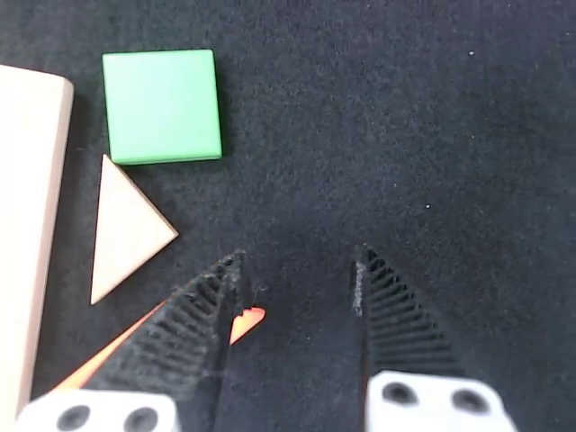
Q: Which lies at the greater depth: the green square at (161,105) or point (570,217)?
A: Point (570,217)
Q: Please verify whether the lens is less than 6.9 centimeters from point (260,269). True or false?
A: False
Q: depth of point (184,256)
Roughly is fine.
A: About 14 centimeters
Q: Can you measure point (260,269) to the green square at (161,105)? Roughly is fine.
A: About 7 centimeters
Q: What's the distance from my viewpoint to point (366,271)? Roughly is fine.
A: About 12 centimeters
